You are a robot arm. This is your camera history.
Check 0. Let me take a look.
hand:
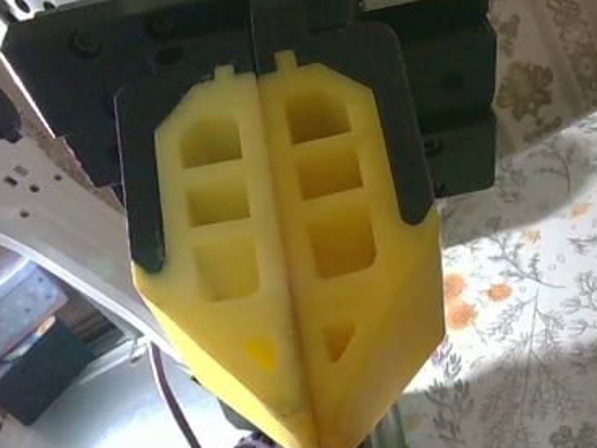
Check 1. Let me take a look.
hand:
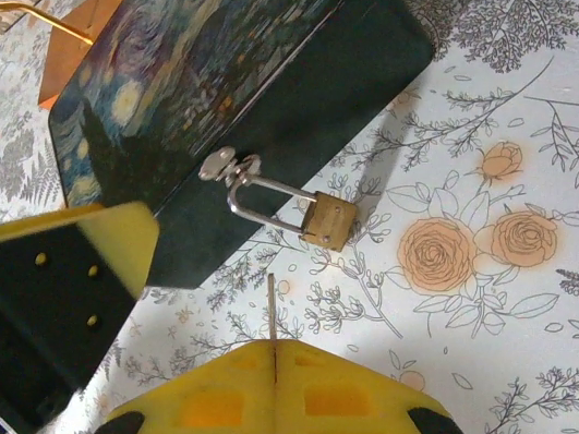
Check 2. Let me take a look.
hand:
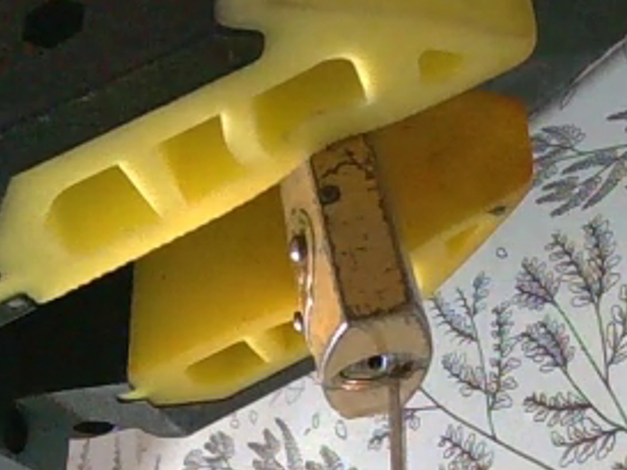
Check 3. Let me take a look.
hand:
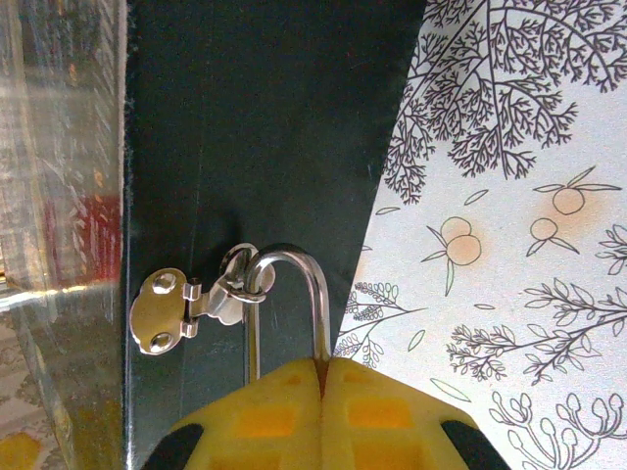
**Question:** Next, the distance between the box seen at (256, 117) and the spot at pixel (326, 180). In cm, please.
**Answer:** 3.4

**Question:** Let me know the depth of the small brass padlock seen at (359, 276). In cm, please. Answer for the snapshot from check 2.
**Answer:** 9.0

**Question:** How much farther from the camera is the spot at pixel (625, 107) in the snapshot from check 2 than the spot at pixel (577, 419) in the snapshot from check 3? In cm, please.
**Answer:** 10.2

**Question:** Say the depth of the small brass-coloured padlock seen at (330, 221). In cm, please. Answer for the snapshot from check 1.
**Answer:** 24.0

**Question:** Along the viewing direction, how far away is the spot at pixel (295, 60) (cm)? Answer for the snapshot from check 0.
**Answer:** 11.4

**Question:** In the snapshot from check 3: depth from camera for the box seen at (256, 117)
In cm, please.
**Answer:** 8.8

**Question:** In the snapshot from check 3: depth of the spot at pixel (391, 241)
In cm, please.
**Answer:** 13.3

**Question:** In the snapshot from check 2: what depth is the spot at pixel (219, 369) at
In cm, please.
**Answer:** 12.6

